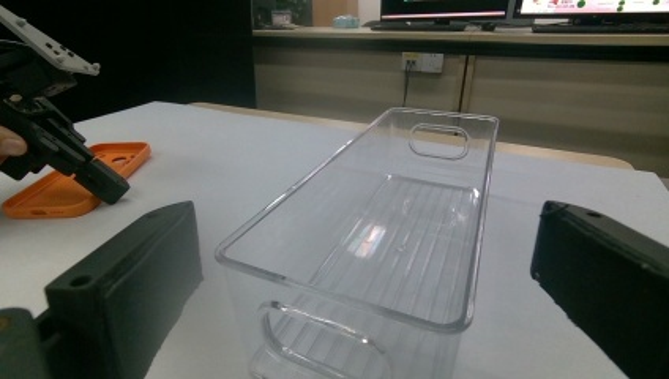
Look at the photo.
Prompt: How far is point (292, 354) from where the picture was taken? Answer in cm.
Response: approximately 15.8 centimetres

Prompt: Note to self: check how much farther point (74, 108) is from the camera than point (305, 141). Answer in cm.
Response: approximately 38.4 centimetres

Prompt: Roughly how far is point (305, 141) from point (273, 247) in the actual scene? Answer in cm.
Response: approximately 30.3 centimetres

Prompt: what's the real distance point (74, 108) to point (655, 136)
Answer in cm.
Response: approximately 185.8 centimetres

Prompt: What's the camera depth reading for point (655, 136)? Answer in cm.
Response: approximately 124.0 centimetres

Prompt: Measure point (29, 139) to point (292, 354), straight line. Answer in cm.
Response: approximately 28.1 centimetres

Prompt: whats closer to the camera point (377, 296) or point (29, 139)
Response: point (377, 296)

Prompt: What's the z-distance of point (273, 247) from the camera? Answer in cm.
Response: approximately 17.8 centimetres

